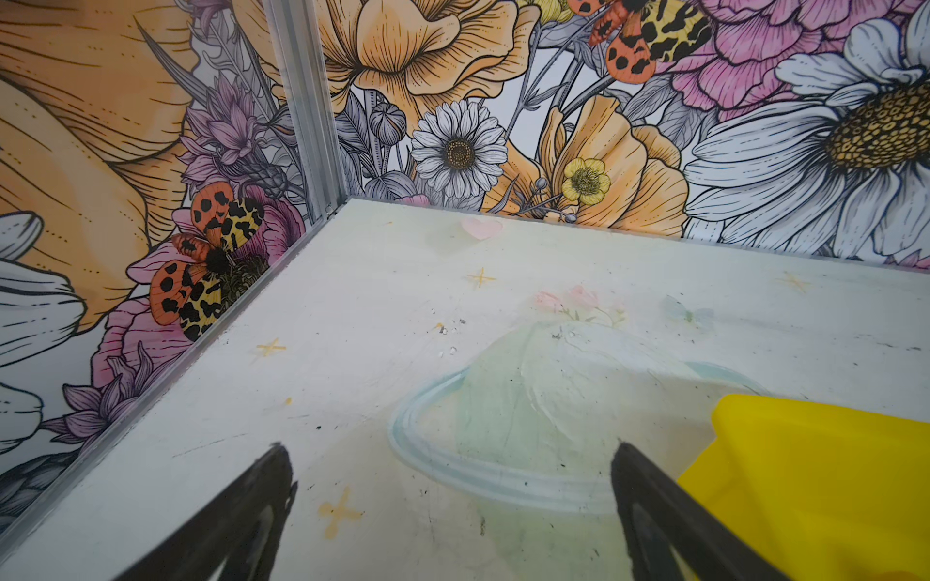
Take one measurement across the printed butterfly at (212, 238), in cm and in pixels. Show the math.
True size ≈ 12.8 cm
Edge pixels: (176, 320), (232, 194)
Size in pixels = sqrt((232 - 176)^2 + (320 - 194)^2) = 138 px
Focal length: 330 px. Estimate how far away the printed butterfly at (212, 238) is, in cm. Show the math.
Distance = focal length * true size / size in pixels = 330 * 12.8 / 138 = 30.6 cm
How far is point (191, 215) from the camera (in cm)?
30.1
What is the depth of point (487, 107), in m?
0.400
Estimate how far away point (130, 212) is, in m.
0.252
